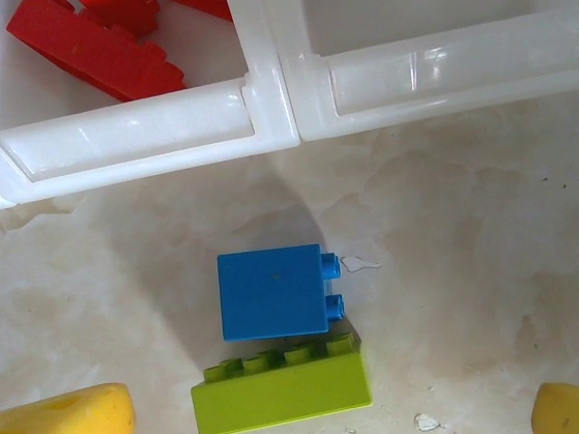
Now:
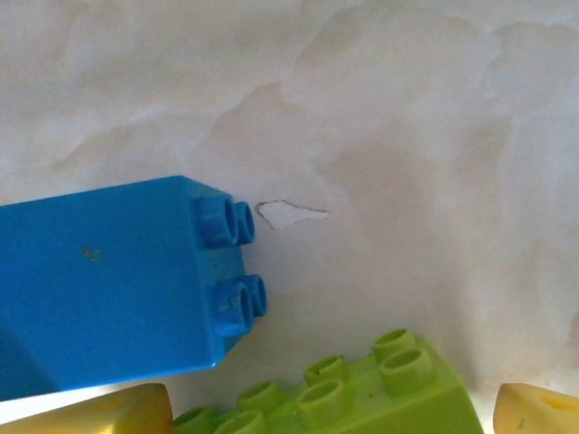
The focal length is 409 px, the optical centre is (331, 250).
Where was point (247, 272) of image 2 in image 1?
[333, 293]
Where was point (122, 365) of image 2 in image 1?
[284, 328]
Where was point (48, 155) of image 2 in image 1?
[231, 225]
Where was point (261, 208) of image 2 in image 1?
[343, 259]
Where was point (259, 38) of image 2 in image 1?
[347, 170]
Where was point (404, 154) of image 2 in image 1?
[422, 235]
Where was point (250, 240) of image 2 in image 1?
[338, 276]
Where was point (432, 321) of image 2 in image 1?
[434, 329]
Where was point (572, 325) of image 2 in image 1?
[516, 337]
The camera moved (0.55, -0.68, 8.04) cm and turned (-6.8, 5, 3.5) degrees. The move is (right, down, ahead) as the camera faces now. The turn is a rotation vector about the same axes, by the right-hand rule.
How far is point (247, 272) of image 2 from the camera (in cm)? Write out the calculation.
Match in image 1: (333, 293)
Lens distortion: small
With the camera's turn undone = (333, 293) rotated by (6.8, -5, -3.5) degrees = (298, 245)
Disparity in x = 298 - 247 = 51 px
Pixels from centre = 298 - 331 = -33 px
Depth = (focal length × move right - pixels from centre × move ahead) / disparity = (409 × 0.55 - (-33) × 8.04) / 51 = (224.95 - (-265.32)) / 51 = 490.27 / 51 = 9.6 cm
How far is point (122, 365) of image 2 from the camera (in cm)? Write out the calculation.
Match in image 1: (284, 328)
Lens distortion: small
With the camera's turn undone = (284, 328) rotated by (6.8, -5, -3.5) degrees = (252, 283)
Disparity in x = 252 - 122 = 130 px
Pixels from centre = 252 - 331 = -79 px
Depth = (focal length × move right - pixels from centre × move ahead) / disparity = (409 × 0.55 - (-79) × 8.04) / 130 = (224.95 - (-635.16)) / 130 = 860.11 / 130 = 6.6 cm
